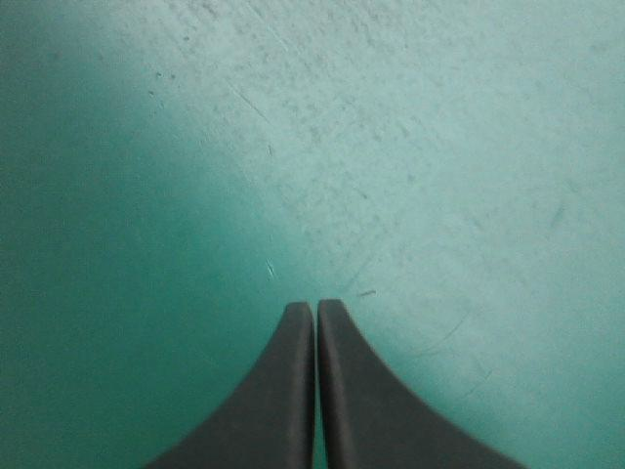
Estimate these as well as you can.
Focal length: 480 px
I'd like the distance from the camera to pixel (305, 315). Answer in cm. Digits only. 10.7
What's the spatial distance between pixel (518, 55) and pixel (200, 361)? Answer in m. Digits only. 0.233
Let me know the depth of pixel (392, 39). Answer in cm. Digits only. 28.2
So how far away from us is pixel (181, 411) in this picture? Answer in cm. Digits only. 23.7
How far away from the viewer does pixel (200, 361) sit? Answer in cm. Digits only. 24.3
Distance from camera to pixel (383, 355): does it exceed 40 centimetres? No.
